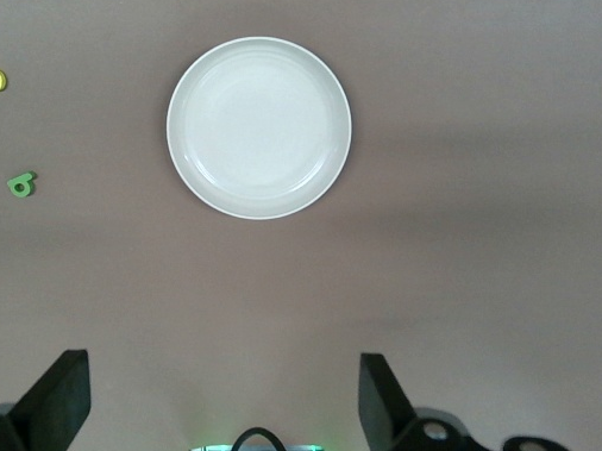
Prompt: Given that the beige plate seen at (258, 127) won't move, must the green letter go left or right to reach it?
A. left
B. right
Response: B

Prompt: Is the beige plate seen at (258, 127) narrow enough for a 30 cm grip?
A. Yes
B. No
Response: A

